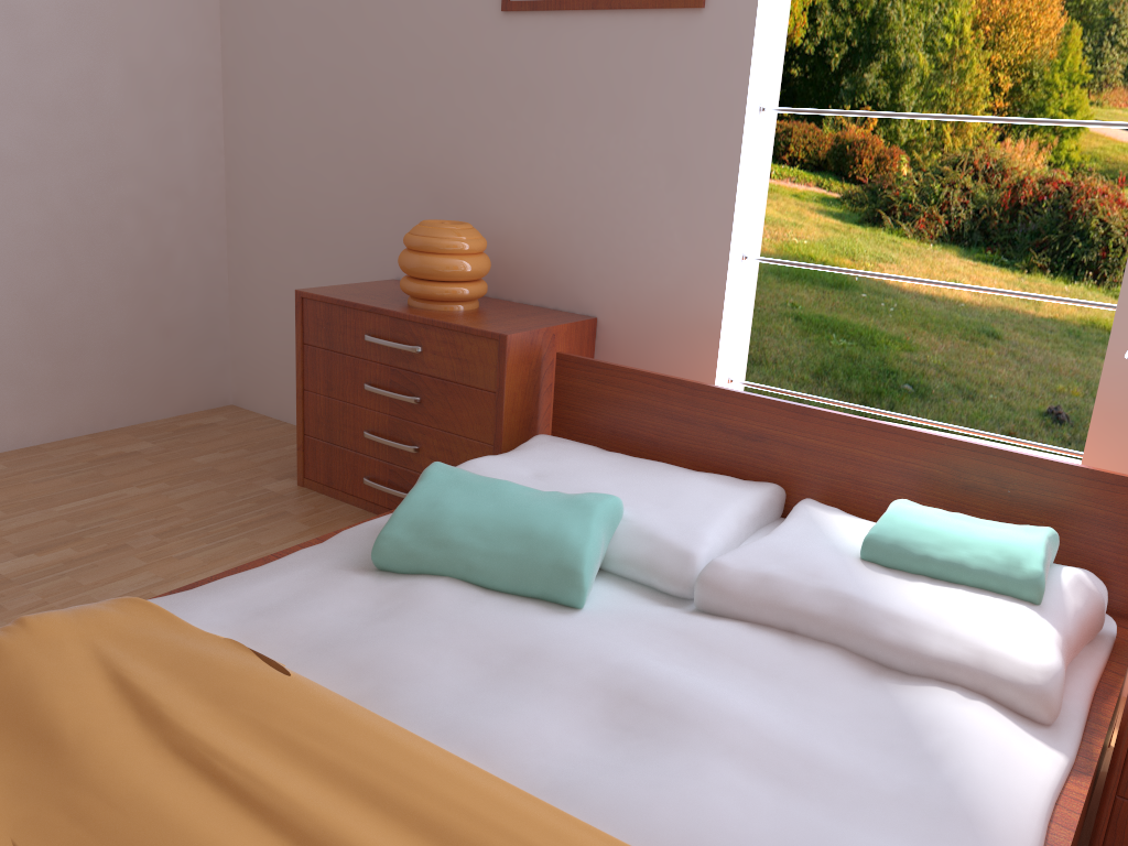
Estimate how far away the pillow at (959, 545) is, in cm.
183.6
